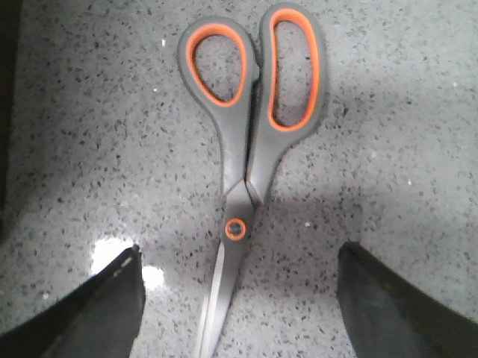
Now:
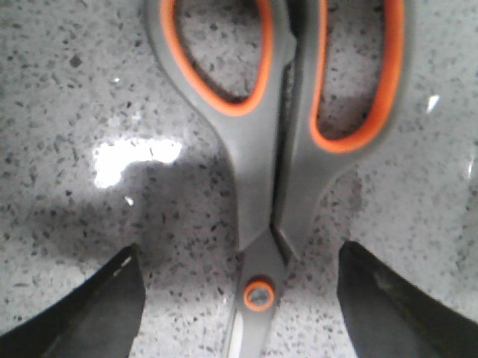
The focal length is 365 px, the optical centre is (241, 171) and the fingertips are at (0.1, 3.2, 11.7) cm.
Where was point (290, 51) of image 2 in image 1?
[256, 72]
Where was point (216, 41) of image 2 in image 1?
[216, 71]
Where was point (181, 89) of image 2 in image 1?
[193, 91]
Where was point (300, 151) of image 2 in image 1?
[263, 130]
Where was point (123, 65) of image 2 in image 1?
[162, 81]
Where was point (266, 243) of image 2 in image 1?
[240, 189]
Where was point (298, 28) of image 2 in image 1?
[260, 64]
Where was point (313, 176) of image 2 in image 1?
[271, 146]
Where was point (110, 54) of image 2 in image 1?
[155, 76]
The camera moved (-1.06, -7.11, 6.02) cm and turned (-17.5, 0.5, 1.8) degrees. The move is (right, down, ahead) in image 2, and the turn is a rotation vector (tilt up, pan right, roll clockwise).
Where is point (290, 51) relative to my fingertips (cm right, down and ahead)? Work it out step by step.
Same point in image 1: (256, 72)
Lens distortion: small
Corrected for the turn = (256, 72) rotated by (17.5, -0.5, -1.8) degrees = (249, -63)
Shift in y = -63 - 51 = -114 px
Pixels from centre = -63 - 171 = -234 px
Depth = (focal length * move down - pixels from centre * move ahead) / shift = (365 * (-7.11) - (-234) * 6.02) / (-114) = (-2595.15 - (-1408.68)) / (-114) = -1186.47 / (-114) = 10.4 cm
Right of the camera = (x - centre x) * depth / focal length = (290 - 241) * 10.4 / 365 = 1.4 cm
Down from the camera = (y - centre y) * depth / focal length = (51 - 171) * 10.4 / 365 = -3.4 cm
Offset = (right, down, depth) - fingertips = (1.4, -3.4, 10.4) - (0.1, 3.2, 11.7) = (1.3, -6.6, -1.3) cm
Between the fingers? no
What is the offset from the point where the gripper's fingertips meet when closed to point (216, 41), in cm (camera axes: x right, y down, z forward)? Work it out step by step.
Same point in image 1: (216, 71)
Lens distortion: small
Corrected for the turn = (216, 71) rotated by (17.5, -0.5, -1.8) degrees = (203, -63)
Shift in y = -63 - 41 = -104 px
Pixels from centre = -63 - 171 = -234 px
Depth = (focal length * move down - pixels from centre * move ahead) / shift = (365 * (-7.11) - (-234) * 6.02) / (-104) = (-2595.15 - (-1408.68)) / (-104) = -1186.47 / (-104) = 11.4 cm
Right of the camera = (x - centre x) * depth / focal length = (216 - 241) * 11.4 / 365 = -0.8 cm
Down from the camera = (y - centre y) * depth / focal length = (41 - 171) * 11.4 / 365 = -4.1 cm
Offset = (right, down, depth) - fingertips = (-0.8, -4.1, 11.4) - (0.1, 3.2, 11.7) = (-0.9, -7.3, -0.3) cm
Between the fingers? no
